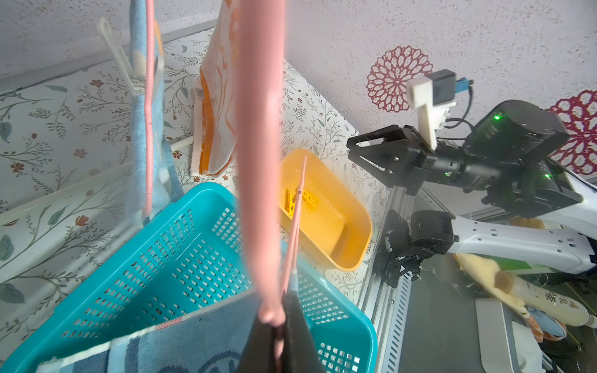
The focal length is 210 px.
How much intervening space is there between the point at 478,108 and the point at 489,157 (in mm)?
390

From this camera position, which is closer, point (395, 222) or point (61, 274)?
point (61, 274)

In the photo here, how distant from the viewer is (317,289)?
1.055 feet

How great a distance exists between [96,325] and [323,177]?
0.44m

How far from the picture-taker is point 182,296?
328 mm

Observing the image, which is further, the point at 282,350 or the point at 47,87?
the point at 47,87

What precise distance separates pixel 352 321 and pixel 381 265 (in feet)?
0.74

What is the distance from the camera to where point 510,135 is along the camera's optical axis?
25.7 centimetres

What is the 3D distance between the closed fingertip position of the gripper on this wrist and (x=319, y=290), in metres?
0.25

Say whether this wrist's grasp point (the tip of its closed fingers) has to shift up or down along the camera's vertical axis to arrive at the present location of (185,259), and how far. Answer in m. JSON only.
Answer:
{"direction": "down", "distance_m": 0.068}

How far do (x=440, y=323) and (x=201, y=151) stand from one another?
68.9 cm

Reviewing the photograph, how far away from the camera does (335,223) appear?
0.50 metres

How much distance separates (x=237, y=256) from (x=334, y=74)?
61.4cm

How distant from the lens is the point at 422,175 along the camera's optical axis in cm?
29.0

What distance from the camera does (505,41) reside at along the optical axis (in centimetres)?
46.1

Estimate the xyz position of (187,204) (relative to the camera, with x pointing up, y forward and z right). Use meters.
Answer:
(-0.026, 0.291, -0.134)

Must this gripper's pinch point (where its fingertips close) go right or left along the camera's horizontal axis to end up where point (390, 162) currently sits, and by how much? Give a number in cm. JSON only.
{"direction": "right", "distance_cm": 15.7}

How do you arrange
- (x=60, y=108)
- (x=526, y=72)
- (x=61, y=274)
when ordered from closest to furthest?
(x=61, y=274) < (x=60, y=108) < (x=526, y=72)

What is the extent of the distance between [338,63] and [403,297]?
652 mm

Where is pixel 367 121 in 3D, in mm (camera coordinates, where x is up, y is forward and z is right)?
(207, 725, 288)

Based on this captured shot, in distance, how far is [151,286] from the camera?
314 millimetres

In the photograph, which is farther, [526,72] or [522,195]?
[526,72]

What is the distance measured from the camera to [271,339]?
0.06 m

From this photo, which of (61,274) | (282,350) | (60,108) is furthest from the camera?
(60,108)

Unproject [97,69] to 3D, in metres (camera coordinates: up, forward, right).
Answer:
(0.212, 0.409, -0.366)

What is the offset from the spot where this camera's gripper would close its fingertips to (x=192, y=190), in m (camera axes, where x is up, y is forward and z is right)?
(0.043, 0.200, -0.130)

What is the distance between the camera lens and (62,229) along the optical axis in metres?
0.29
